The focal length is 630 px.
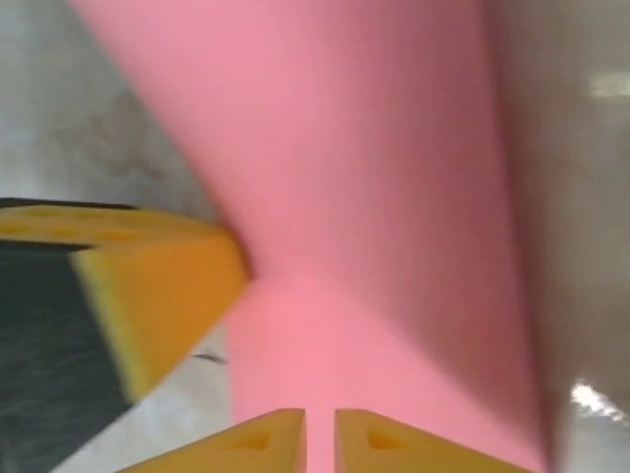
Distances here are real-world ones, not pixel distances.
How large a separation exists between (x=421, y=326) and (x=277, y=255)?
4.2cm

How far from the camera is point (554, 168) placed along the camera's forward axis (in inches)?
3.60

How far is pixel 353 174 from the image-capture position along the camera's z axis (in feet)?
0.389

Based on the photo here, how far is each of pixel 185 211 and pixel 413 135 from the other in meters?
0.085

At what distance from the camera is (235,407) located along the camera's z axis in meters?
0.174

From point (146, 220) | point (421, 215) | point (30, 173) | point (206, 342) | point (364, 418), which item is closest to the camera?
point (364, 418)

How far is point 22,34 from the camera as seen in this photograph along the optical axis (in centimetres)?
23.3

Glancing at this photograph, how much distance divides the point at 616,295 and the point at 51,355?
0.100 m

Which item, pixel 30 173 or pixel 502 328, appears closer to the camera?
pixel 502 328

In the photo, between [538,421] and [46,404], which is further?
[46,404]

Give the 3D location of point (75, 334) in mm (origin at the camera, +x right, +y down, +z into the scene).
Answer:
(-46, 19, 120)

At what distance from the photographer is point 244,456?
75 mm

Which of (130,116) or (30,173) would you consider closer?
(130,116)

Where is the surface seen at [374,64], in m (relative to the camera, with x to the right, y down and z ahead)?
(0.010, -0.030, 0.108)

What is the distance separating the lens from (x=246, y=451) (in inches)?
3.02

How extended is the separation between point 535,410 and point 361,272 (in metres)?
0.040

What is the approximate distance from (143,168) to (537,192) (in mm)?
125

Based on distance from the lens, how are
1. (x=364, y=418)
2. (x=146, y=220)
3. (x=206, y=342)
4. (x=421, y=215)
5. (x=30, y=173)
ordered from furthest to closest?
(x=30, y=173) → (x=206, y=342) → (x=146, y=220) → (x=421, y=215) → (x=364, y=418)

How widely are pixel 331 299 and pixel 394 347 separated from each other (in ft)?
0.059

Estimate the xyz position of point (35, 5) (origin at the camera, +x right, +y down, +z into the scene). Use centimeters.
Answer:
(-10.1, -8.3, 21.9)

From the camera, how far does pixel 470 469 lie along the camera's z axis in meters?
0.072

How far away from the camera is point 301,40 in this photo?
121 mm

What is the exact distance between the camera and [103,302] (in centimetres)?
11.9
